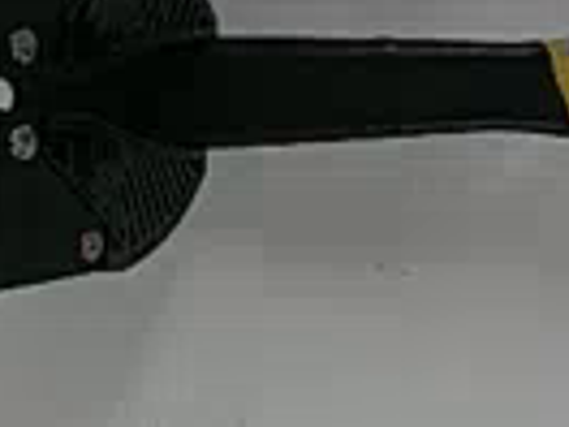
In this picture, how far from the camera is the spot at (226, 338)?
The spot at (226, 338) has a depth from the camera of 24.2 centimeters.
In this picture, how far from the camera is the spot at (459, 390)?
The spot at (459, 390) has a depth from the camera of 24.8 centimeters.
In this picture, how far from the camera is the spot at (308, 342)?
The spot at (308, 342) has a depth from the camera of 24.4 centimeters.
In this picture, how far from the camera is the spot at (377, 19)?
The spot at (377, 19) has a depth from the camera of 23.7 centimeters.
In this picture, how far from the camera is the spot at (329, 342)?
The spot at (329, 342) has a depth from the camera of 24.4 centimeters.
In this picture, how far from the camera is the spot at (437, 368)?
The spot at (437, 368) has a depth from the camera of 24.7 centimeters.
